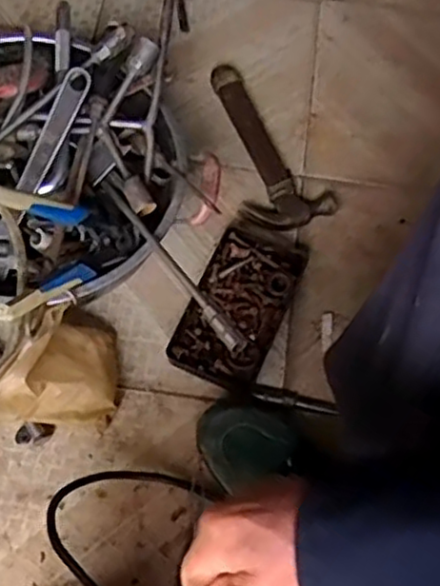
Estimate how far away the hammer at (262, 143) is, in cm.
85.8
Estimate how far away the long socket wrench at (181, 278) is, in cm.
66.8
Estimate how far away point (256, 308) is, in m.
0.764
